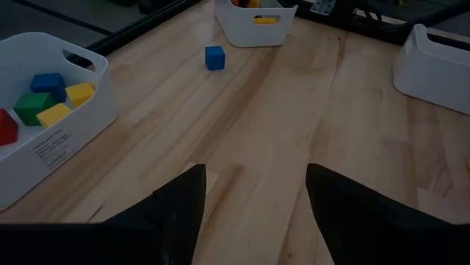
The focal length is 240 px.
### Suppose you stand behind the camera facing the same way. Which shoulder, left or right, is the green block at (34, 102) farther from?
Right

### Does dragging the white bin at (31, 51) rightward take it away from the middle of the image?
No

